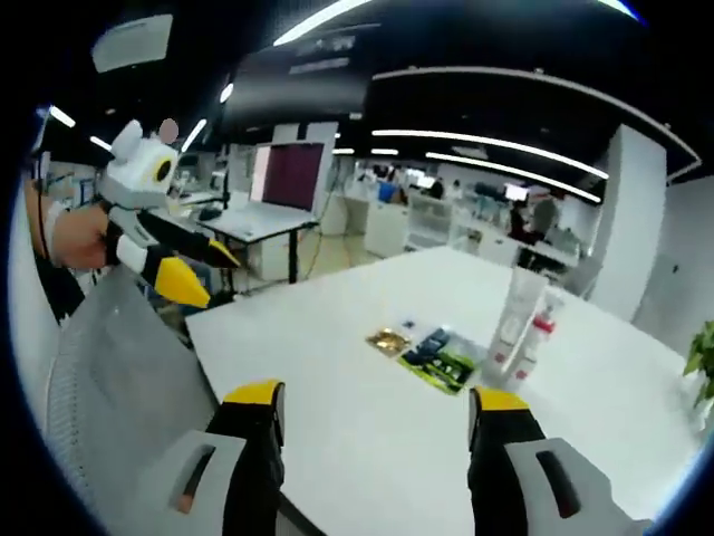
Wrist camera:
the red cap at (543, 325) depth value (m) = 0.274
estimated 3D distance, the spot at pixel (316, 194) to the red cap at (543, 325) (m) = 0.636
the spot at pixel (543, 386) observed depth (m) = 0.316
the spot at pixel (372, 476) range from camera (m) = 0.186
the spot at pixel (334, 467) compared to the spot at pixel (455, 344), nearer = spot at pixel (334, 467)
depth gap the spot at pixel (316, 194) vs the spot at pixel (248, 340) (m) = 0.287
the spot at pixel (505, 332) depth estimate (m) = 0.314
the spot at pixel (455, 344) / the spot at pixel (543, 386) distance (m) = 0.201
